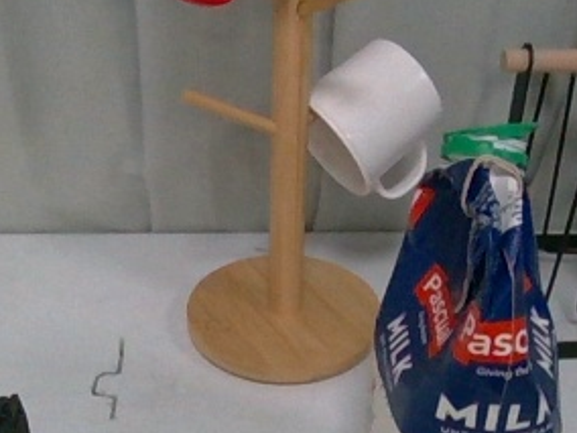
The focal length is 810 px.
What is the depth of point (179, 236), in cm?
60.9
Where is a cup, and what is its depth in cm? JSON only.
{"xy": [374, 108], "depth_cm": 44.8}
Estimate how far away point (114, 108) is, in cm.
53.9
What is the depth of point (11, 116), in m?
0.537
